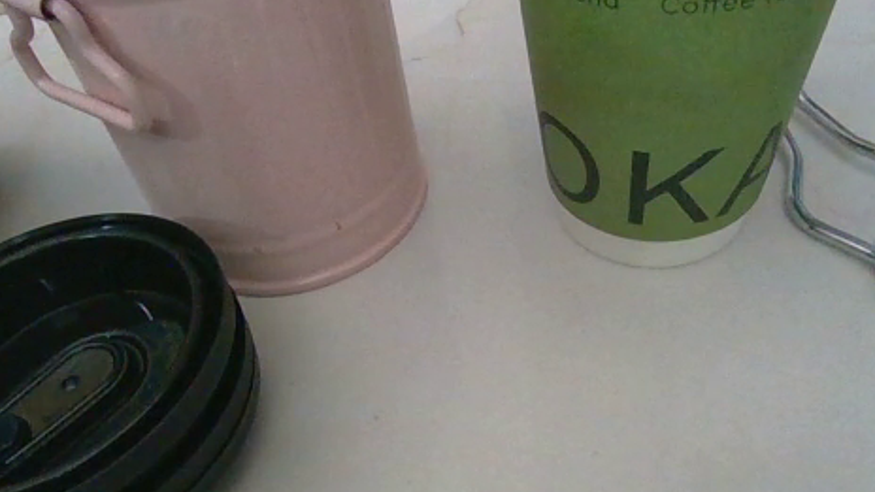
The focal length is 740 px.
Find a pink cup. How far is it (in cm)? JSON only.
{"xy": [249, 68], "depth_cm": 17.6}
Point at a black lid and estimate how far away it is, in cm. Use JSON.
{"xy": [53, 370], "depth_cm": 19.1}
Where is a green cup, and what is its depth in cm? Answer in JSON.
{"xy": [693, 68], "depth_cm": 16.4}
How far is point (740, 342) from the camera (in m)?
0.202
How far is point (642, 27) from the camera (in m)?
0.158
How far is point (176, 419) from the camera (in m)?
0.156
